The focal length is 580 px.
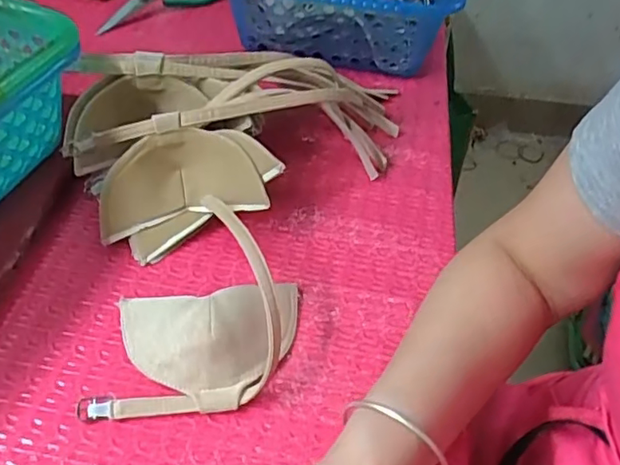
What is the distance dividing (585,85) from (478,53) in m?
0.443

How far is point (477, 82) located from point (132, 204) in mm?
1459

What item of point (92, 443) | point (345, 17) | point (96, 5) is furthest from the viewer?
point (96, 5)

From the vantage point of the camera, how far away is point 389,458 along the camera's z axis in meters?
0.248

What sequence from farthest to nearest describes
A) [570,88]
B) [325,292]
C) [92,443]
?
[570,88] > [325,292] > [92,443]

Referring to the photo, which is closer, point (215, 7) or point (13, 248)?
point (13, 248)

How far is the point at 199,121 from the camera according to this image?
44.4cm

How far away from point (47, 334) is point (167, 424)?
4.37 inches

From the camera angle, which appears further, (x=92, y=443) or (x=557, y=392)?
(x=557, y=392)

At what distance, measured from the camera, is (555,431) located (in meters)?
0.368

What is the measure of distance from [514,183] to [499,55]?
1.321 ft

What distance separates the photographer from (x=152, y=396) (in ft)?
1.151

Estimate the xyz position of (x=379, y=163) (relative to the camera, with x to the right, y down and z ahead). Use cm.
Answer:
(6.3, -6.3, 53.3)

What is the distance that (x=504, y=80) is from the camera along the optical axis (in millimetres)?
1698

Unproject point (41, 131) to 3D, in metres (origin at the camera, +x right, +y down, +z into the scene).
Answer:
(-0.209, -0.079, 0.454)

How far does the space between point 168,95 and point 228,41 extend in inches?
13.76

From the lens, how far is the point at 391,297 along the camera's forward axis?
16.53 inches

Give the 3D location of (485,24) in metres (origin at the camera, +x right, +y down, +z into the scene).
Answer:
(0.460, -0.545, 1.531)

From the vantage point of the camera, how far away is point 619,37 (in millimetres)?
1712

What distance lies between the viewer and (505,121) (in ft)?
6.179

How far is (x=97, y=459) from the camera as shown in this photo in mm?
326

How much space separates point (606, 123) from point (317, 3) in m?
0.363
